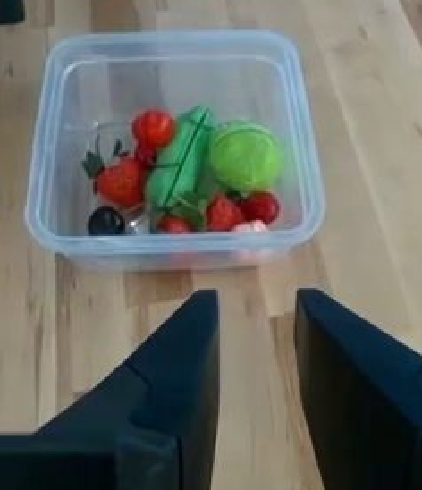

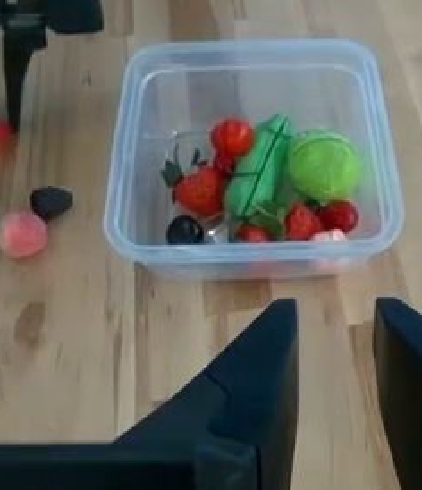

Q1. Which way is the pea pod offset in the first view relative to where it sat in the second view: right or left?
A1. left

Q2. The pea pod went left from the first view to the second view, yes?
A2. no

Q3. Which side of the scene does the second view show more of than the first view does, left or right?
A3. left

